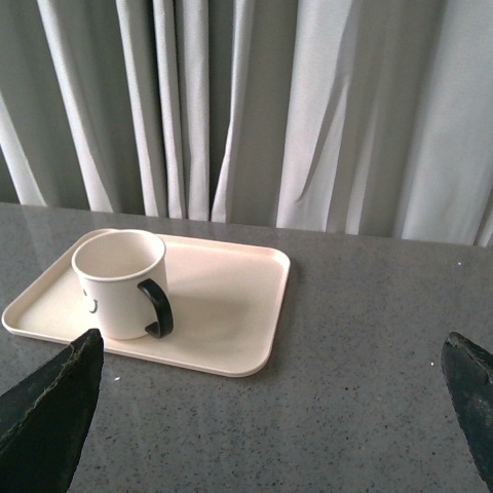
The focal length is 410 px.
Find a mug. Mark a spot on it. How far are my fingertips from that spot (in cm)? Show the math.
Where the fingertips would meet: at (271, 343), depth ~ 10.0 cm
Mug: at (118, 285), depth ~ 38.3 cm
Forward = object depth - fingertip depth = 38.3 - 10.0 = 28.3 cm
Right of the fingertips ~ -12.1 cm
Down from the fingertips ~ 0.9 cm
Total distance = sqrt(forward**2 + right**2 + down**2) = sqrt(28.3**2 + (-12.1)**2 + 0.9**2) = 30.8 cm
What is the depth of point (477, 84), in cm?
46.2
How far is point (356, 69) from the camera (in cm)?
47.1
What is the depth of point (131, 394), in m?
0.375
